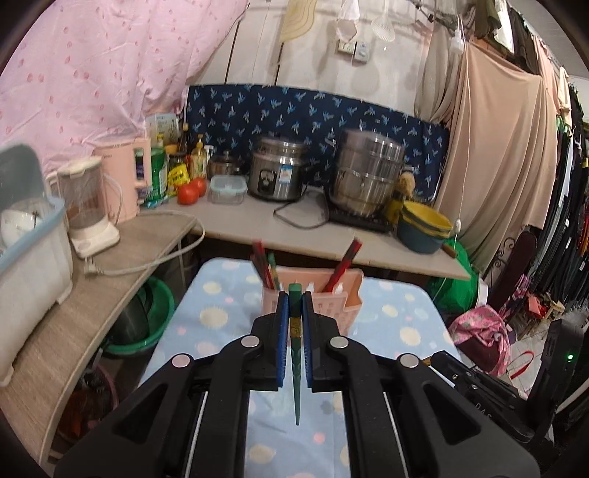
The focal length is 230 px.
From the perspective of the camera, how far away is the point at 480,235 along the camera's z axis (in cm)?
105.6

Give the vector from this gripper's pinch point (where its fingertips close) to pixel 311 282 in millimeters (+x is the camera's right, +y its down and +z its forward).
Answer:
(32, 46, 286)

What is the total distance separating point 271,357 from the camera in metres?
0.07

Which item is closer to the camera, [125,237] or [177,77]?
[125,237]

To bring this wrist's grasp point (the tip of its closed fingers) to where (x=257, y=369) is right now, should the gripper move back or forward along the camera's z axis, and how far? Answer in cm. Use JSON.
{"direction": "back", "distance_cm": 6.2}

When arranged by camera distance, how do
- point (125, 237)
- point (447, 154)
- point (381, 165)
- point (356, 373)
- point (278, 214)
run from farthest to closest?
point (447, 154), point (278, 214), point (381, 165), point (125, 237), point (356, 373)

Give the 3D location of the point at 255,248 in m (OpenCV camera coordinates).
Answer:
(-0.051, 0.013, 0.288)

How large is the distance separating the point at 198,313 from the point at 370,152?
0.73 meters

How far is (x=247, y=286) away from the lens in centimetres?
54.5

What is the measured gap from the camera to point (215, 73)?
0.98 metres

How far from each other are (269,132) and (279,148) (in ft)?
1.00

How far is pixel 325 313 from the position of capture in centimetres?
37.8

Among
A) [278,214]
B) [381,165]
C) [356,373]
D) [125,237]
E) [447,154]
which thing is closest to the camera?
[356,373]

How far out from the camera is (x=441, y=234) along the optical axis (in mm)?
731

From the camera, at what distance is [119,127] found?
57.3 centimetres

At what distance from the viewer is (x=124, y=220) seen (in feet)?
1.82

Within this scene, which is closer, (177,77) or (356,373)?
(356,373)

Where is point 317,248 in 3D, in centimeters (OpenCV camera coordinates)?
(6.8, 2.9, 69.6)

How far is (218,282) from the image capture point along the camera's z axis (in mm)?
540

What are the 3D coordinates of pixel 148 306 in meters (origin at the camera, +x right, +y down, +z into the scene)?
(-0.489, 0.228, 0.618)

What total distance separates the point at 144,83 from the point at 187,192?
551 mm

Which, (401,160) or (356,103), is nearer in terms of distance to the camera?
(401,160)

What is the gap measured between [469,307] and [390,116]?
105.8 centimetres

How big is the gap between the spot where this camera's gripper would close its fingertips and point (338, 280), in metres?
0.31

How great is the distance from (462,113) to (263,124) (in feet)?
3.46

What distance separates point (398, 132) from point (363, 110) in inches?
8.76

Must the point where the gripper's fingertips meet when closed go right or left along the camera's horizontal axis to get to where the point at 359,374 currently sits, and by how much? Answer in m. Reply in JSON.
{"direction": "right", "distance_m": 0.021}
